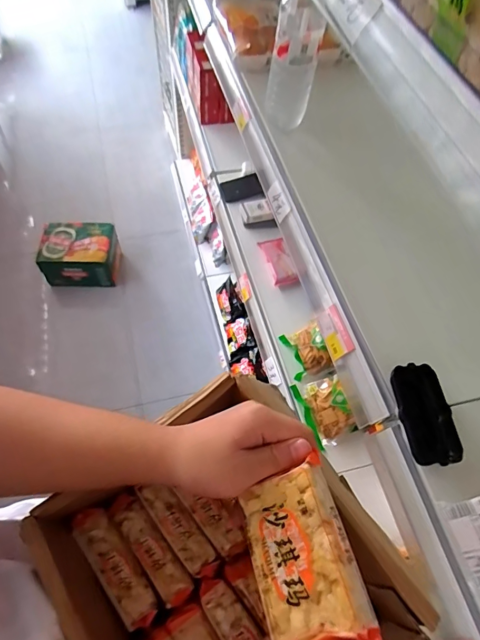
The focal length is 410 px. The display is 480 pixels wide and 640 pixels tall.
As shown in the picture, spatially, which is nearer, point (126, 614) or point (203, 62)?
point (126, 614)

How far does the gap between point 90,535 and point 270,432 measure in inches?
9.04

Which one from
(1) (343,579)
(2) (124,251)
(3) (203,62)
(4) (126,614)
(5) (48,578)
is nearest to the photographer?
(1) (343,579)

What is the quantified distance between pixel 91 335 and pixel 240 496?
1.604 metres

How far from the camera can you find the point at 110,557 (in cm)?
39.7

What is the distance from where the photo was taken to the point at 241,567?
1.340 ft

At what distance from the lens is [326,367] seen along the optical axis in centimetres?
87.9

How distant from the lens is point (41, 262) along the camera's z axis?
1.559 m

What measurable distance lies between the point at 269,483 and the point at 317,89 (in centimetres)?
77.6

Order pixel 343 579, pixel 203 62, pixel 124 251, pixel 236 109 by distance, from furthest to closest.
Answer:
pixel 124 251, pixel 203 62, pixel 236 109, pixel 343 579

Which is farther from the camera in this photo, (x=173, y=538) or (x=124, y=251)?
(x=124, y=251)

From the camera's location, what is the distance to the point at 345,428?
82.6 cm

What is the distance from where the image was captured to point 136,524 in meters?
0.428

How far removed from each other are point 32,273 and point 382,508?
1.623m

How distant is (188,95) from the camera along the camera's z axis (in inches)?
54.68

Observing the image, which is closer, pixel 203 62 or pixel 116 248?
pixel 203 62

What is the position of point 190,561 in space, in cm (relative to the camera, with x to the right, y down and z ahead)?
(-5.0, 24.5, 41.0)

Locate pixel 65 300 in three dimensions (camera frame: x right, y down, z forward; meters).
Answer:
(-0.773, -0.084, 1.824)

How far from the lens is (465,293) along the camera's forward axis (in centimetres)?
77.2

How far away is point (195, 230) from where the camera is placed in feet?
5.578

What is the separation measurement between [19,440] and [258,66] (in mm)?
744

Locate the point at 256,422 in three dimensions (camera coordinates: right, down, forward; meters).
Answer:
(0.013, 0.081, 0.322)

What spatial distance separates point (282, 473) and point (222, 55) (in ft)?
2.780
